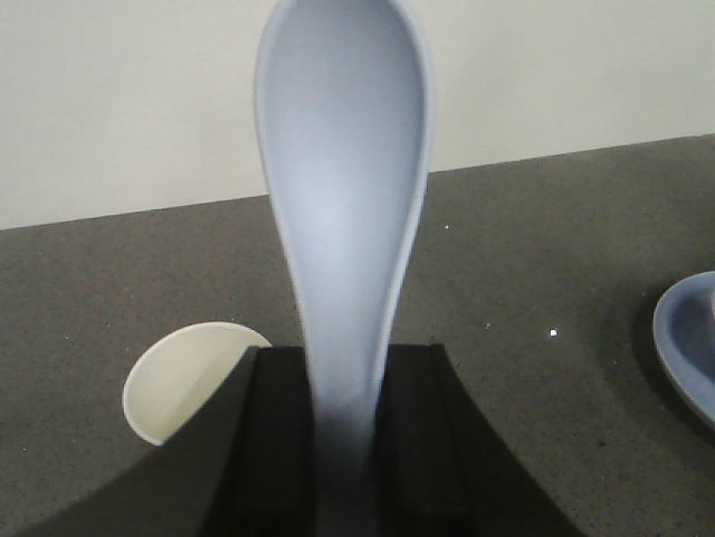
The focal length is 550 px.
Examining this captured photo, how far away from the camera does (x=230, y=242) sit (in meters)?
0.625

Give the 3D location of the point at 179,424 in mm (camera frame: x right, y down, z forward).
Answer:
(-107, 117, 366)

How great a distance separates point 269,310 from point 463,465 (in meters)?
0.474

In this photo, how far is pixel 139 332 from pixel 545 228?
45.0 centimetres

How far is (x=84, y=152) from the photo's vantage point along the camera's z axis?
614 millimetres

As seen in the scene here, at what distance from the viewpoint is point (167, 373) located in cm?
35.5

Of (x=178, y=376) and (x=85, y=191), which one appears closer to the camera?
(x=178, y=376)

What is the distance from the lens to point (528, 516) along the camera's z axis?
0.218 ft

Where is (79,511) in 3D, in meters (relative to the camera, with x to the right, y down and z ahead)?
(-0.029, 0.030, 0.062)

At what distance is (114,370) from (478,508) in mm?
476

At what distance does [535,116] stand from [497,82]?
0.081m

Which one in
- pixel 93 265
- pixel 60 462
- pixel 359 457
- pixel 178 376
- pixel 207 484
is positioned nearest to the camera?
pixel 207 484

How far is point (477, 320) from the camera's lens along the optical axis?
0.527m

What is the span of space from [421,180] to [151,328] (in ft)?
1.552

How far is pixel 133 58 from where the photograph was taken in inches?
22.24

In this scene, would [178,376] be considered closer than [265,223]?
Yes

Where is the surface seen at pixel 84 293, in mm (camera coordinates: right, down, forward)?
(-261, 48, 562)

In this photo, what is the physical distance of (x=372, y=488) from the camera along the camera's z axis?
0.098 metres

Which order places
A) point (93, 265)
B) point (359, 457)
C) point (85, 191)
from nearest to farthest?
point (359, 457)
point (93, 265)
point (85, 191)

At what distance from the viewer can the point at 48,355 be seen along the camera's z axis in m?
0.499

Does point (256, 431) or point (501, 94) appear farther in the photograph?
point (501, 94)

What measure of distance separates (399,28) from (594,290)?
522 mm

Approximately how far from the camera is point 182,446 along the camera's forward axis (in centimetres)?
7.7
